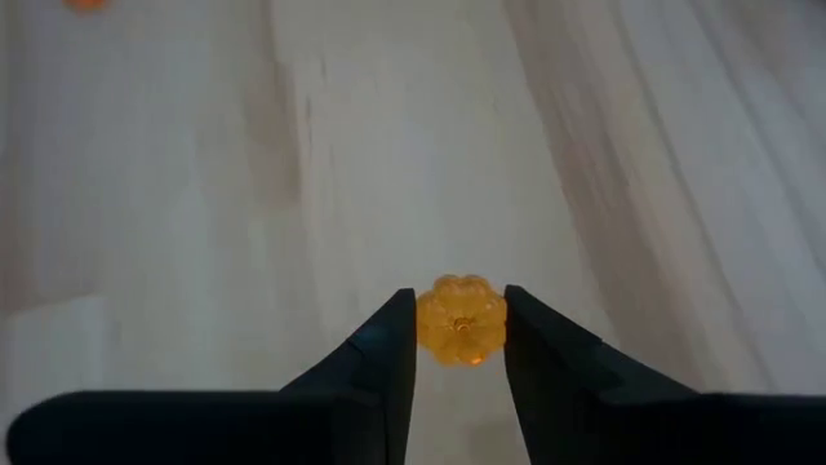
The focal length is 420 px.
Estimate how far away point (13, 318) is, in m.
0.177
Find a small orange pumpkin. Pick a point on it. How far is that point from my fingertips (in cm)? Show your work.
Where the fingertips would meet: pixel (458, 305), depth ≈ 10.9 cm
Small orange pumpkin: pixel (460, 309), depth ≈ 10.0 cm
Ahead = object depth - fingertip depth = 10.0 - 10.9 = -0.9 cm
Right of the fingertips ≈ 0.0 cm
Down from the fingertips ≈ 0.0 cm
Distance = √(ahead² + right² + down²) = √((-0.9)² + 0.0² + 0.0²) = 0.9 cm
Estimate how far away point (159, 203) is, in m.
0.187
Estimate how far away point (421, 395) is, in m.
0.160
